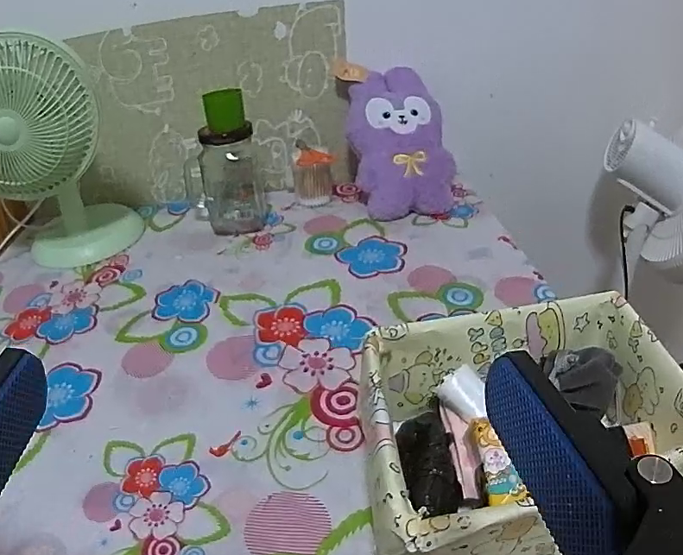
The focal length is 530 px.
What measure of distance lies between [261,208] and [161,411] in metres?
0.346

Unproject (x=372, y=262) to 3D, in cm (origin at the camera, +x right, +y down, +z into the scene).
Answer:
(3.6, -1.7, 61.7)

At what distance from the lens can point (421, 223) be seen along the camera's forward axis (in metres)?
0.689

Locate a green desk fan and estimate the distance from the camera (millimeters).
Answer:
(27, 146), 516 millimeters

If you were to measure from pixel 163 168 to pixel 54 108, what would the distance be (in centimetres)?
27.8

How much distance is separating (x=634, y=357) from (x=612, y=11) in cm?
69.1

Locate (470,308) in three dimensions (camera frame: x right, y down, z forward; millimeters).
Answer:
(130, 33, 528)

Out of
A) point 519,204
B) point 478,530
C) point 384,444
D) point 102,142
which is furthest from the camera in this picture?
point 519,204

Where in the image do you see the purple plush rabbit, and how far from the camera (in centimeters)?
(397, 146), 68.5 centimeters

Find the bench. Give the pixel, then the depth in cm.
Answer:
(181,441), 39.8 cm

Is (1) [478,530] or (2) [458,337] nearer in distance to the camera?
(1) [478,530]

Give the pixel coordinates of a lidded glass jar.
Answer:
[233,173]

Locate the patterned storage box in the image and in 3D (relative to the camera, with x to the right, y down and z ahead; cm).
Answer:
(449, 549), at (5.6, 13.2, 23.2)

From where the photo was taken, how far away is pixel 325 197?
2.513ft

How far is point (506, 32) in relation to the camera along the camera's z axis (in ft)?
2.431

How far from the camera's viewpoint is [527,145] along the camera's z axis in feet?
2.760

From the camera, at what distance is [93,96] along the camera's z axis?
1.751ft

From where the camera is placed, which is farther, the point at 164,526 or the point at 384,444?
the point at 164,526

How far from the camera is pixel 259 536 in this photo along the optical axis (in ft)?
1.064

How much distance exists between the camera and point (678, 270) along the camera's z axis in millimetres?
719

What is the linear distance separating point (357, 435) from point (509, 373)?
1.000 ft

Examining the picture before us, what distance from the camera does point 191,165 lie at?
0.787 metres
